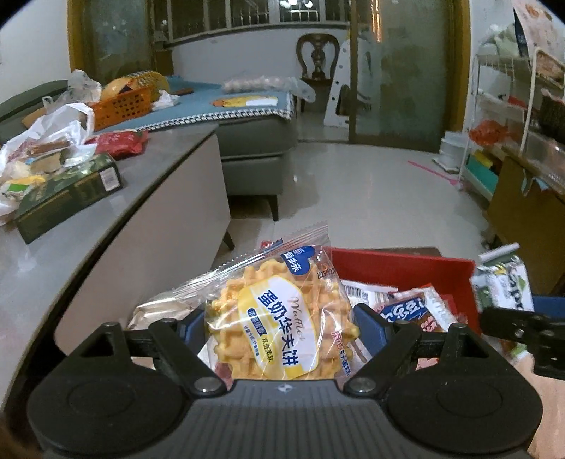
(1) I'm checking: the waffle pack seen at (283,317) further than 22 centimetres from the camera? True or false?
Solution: false
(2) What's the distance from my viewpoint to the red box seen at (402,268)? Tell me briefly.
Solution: Estimated at 30.8 centimetres.
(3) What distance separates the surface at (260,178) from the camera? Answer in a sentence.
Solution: I'd estimate 81.8 centimetres.
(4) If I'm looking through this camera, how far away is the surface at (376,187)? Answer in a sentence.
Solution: The surface at (376,187) sits about 116.5 centimetres away.
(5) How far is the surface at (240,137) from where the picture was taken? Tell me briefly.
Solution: Estimated at 71.5 centimetres.
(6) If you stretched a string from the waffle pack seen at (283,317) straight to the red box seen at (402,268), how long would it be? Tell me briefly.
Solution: Approximately 23.9 centimetres.
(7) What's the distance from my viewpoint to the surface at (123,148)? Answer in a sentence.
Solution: It's 45.0 centimetres away.
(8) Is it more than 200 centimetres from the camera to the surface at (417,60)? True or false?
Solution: false
